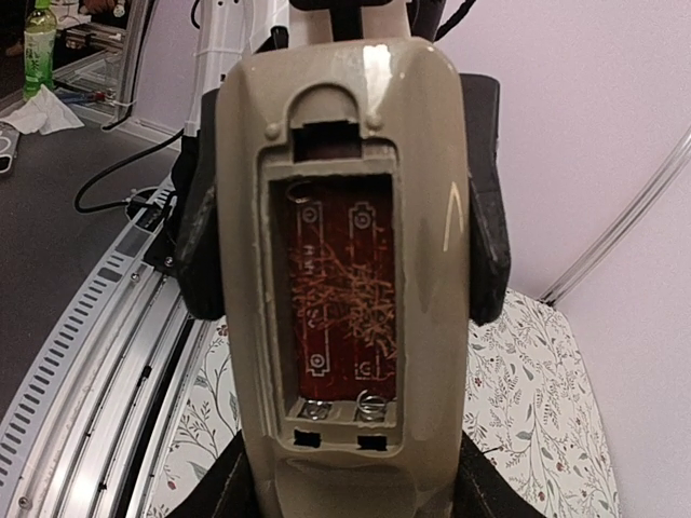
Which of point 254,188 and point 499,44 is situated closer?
point 254,188

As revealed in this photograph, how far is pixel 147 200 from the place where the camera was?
1.552ft

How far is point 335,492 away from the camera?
6.6 cm

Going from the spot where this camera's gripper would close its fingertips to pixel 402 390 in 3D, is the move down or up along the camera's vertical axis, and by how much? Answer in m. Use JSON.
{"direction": "up", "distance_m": 0.029}

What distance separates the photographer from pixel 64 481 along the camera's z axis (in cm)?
20.7

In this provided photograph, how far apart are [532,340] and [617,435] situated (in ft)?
0.868

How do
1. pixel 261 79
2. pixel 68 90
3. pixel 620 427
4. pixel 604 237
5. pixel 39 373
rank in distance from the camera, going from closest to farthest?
pixel 261 79 < pixel 39 373 < pixel 620 427 < pixel 68 90 < pixel 604 237

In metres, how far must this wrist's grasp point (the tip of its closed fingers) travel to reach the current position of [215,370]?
0.304

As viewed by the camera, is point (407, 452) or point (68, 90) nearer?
point (407, 452)

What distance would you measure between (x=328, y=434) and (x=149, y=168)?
1.888ft

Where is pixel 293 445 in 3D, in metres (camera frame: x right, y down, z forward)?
(-0.010, 0.037, 0.065)

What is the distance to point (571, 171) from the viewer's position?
61.3 cm

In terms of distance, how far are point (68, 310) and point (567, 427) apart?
0.737 meters

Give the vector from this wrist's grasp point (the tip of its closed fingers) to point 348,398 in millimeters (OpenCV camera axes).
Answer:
(-1, -24, -24)

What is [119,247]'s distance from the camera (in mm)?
398

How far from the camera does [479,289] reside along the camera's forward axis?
0.061 metres

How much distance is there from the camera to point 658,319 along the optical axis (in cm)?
52.0

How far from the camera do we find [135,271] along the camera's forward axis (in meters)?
0.388

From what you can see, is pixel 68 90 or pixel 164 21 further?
pixel 68 90

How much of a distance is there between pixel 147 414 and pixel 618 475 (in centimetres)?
74.5

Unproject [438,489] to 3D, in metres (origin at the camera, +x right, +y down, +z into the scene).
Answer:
(0.019, 0.048, 0.064)

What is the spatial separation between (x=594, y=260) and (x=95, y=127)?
106.2cm

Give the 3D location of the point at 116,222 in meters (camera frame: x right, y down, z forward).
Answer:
(-0.304, -0.044, 0.419)

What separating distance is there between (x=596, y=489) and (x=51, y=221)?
0.904 meters

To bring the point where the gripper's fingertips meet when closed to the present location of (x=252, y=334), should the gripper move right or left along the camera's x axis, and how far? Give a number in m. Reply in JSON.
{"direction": "left", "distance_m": 0.019}

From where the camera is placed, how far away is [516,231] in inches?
28.22

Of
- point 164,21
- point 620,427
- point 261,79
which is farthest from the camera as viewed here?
point 620,427
